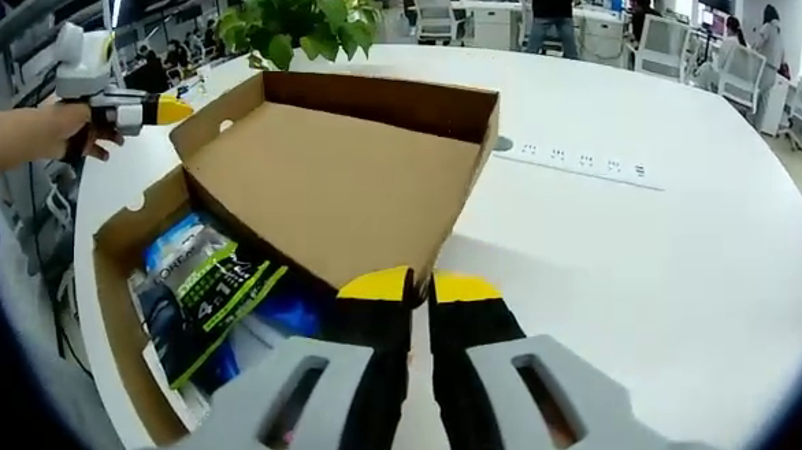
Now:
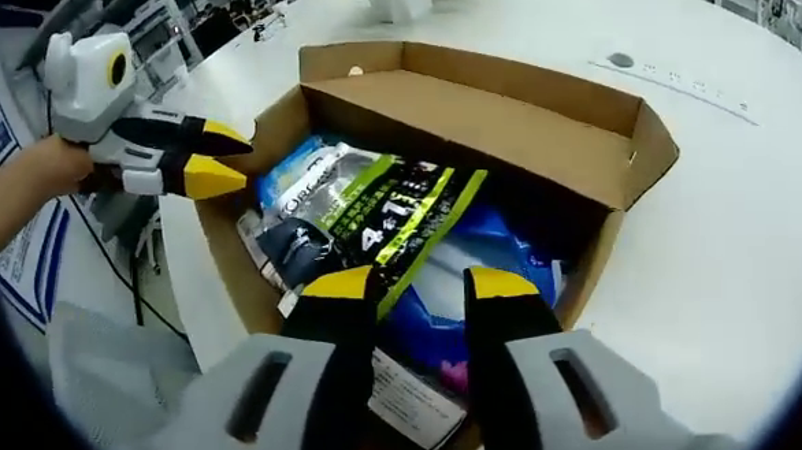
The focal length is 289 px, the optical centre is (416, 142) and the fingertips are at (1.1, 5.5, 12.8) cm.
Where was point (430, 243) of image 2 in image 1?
[236, 321]
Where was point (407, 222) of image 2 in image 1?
[229, 301]
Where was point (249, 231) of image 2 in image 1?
[135, 290]
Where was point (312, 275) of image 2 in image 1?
[165, 332]
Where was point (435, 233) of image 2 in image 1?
[242, 313]
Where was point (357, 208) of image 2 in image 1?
[201, 284]
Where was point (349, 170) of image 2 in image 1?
[207, 250]
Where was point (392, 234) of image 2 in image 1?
[217, 309]
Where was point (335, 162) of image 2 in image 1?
[201, 240]
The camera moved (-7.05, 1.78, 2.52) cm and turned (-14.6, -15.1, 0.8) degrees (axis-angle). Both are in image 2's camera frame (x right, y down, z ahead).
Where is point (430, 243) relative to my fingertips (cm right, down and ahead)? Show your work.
Match in image 1: (236, 321)
Lens distortion: too large to triangulate
Depth by eye ≈ 13.7 cm
Right of the camera ≈ 0.7 cm
Down from the camera ≈ 5.0 cm
Offset = (right, down, depth) - fingertips = (0.7, 5.0, 13.7) - (1.1, 5.5, 12.8) = (-0.4, -0.5, 0.9) cm
Between the fingers? maybe
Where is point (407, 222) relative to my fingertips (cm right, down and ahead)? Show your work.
Match in image 1: (229, 301)
Lens distortion: too large to triangulate
Depth by eye ≈ 15.4 cm
Right of the camera = (x - centre x) · depth / focal length = (407 - 416) · 15.4 / 289 = -0.5 cm
Down from the camera = (y - centre y) · depth / focal length = (222 - 142) · 15.4 / 289 = 4.3 cm
Offset = (right, down, depth) - fingertips = (-0.5, 4.3, 15.4) - (1.1, 5.5, 12.8) = (-1.6, -1.2, 2.6) cm
Between the fingers? no
